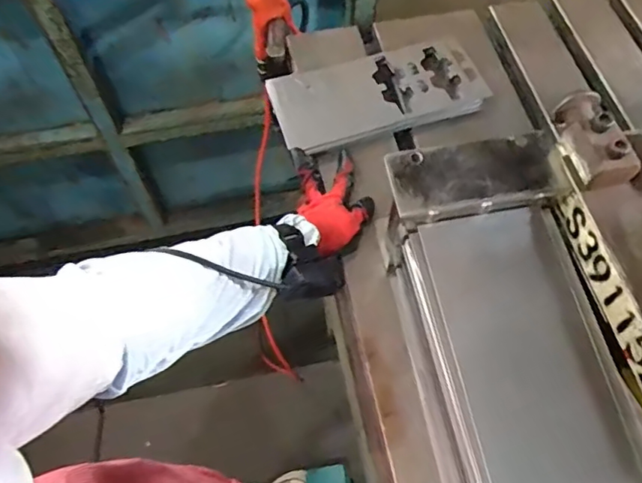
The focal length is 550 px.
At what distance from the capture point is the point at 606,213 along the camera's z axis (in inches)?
19.15

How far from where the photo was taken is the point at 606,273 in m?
0.485

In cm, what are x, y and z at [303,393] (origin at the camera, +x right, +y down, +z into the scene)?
(-4.6, 39.1, 140.7)

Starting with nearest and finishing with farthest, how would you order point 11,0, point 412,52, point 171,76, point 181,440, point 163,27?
point 412,52 → point 11,0 → point 163,27 → point 171,76 → point 181,440

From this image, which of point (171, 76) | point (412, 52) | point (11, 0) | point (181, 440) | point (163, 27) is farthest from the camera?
point (181, 440)

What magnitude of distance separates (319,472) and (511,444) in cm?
85.1

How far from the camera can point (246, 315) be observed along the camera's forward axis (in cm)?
50.3

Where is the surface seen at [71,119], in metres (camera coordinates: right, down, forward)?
(-0.548, -0.268, 1.198)

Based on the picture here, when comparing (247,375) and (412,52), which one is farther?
(247,375)

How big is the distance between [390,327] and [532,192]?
7.60 inches

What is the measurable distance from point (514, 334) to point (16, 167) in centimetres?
123.8

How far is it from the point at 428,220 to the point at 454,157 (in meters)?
0.071

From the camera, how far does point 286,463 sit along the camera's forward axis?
136.8 centimetres

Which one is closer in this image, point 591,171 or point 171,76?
point 591,171

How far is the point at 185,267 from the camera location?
17.08 inches

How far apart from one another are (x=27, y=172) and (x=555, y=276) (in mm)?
1263

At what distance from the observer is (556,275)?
0.486 metres

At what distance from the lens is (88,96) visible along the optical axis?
1.148 m

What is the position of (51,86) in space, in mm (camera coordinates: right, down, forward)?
(-552, -318, 1117)

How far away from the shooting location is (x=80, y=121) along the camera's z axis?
1207 millimetres

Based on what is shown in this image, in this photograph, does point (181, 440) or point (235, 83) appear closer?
point (235, 83)

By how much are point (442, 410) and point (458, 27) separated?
53.9cm

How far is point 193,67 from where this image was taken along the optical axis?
1.164 meters
